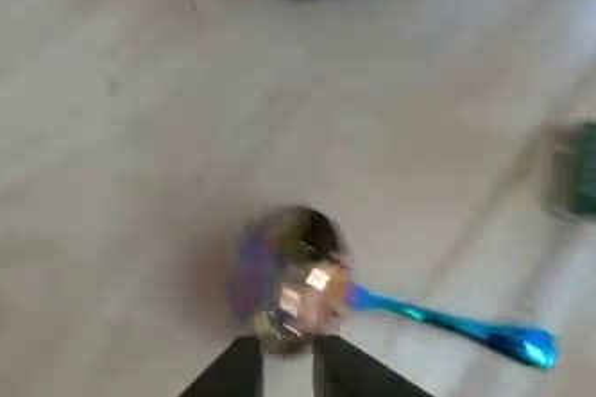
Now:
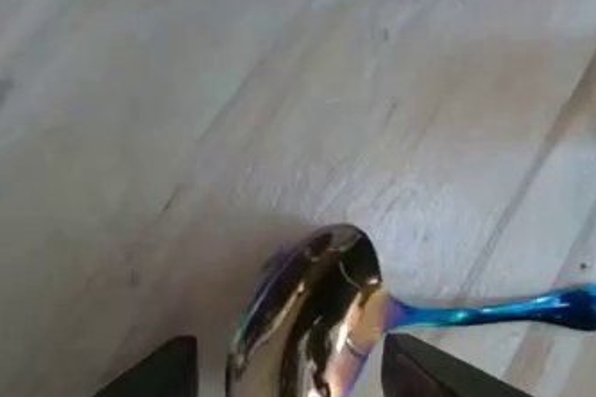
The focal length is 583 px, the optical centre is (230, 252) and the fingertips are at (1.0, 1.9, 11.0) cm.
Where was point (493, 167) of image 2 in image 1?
[440, 207]
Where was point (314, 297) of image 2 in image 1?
[285, 250]
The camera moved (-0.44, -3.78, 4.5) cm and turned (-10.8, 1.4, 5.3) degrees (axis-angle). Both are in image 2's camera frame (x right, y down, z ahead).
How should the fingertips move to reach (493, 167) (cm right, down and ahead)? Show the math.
In image 1: (440, 207)
Lens distortion: small
Corrected for the turn = (440, 207) rotated by (10.8, -1.4, -5.3) degrees = (421, 75)
Disparity in y = 75 − 167 = -92 px
Pixels from centre = 75 − 252 = -177 px
Depth = (focal length × move down − pixels from centre × move ahead) ÷ disparity = (583 × (-3.78) − (-177) × 4.5) ÷ (-92) = (-2203.74 − (-796.5)) ÷ (-92) = -1407.24 ÷ (-92) = 15.3 cm
Right of the camera = (x − centre x) × depth ÷ focal length = (493 − 230) × 15.3 ÷ 583 = 6.9 cm
Down from the camera = (y − centre y) × depth ÷ focal length = (167 − 252) × 15.3 ÷ 583 = -2.2 cm
From the fingertips = (right, down, depth) − fingertips = (6.9, -2.2, 15.3) − (1.0, 1.9, 11.0) = (5.9, -4.1, 4.3) cm
Would the fingertips close on that exact spot? no
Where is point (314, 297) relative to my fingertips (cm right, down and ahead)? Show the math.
In image 1: (285, 250)
Lens distortion: small
Corrected for the turn = (285, 250) rotated by (10.8, -1.4, -5.3) degrees = (266, 134)
Disparity in y = 134 − 297 = -163 px
Pixels from centre = 134 − 252 = -118 px
Depth = (focal length × move down − pixels from centre × move ahead) ÷ disparity = (583 × (-3.78) − (-118) × 4.5) ÷ (-163) = (-2203.74 − (-531)) ÷ (-163) = -1672.74 ÷ (-163) = 10.3 cm
Right of the camera = (x − centre x) × depth ÷ focal length = (314 − 230) × 10.3 ÷ 583 = 1.5 cm
Down from the camera = (y − centre y) × depth ÷ focal length = (297 − 252) × 10.3 ÷ 583 = 0.8 cm
From the fingertips = (right, down, depth) − fingertips = (1.5, 0.8, 10.3) − (1.0, 1.9, 11.0) = (0.5, -1.1, -0.7) cm
Would the fingertips close on that exact spot? maybe
